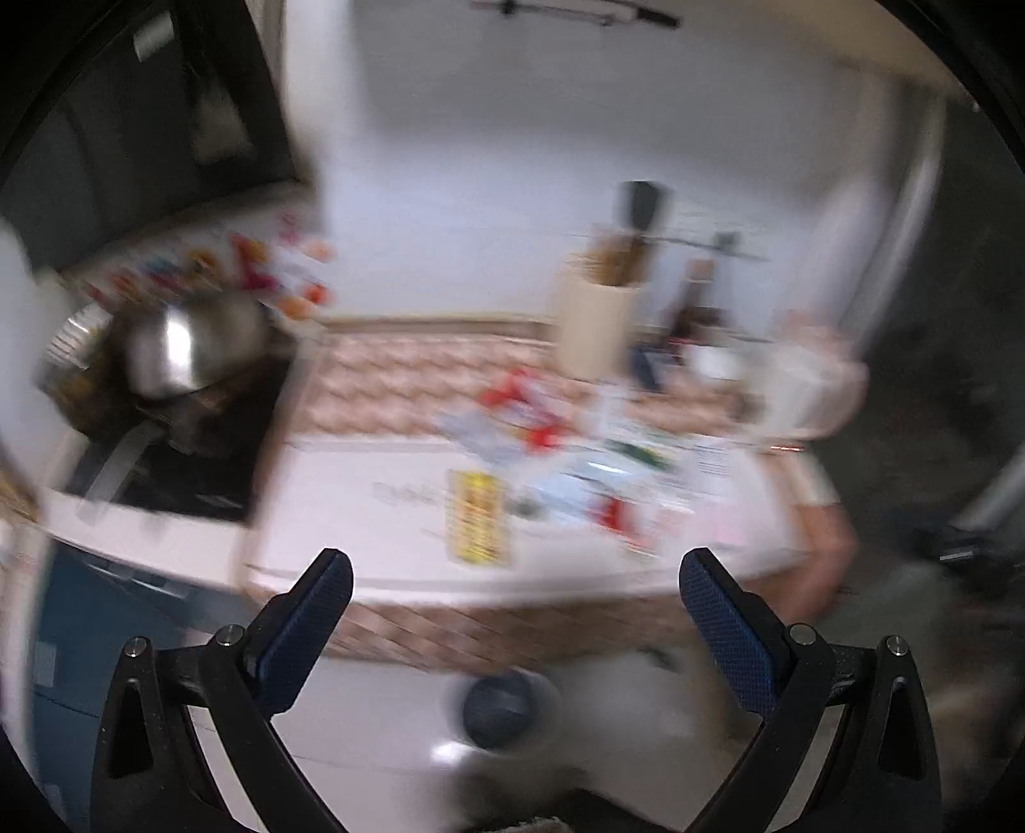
From the image, the width of the yellow packet is estimated at 3.1 inches.
Taking depth into account, the red-and-white wrapper at [526, 411] and the yellow packet at [478, 526] are 8.9 inches apart.
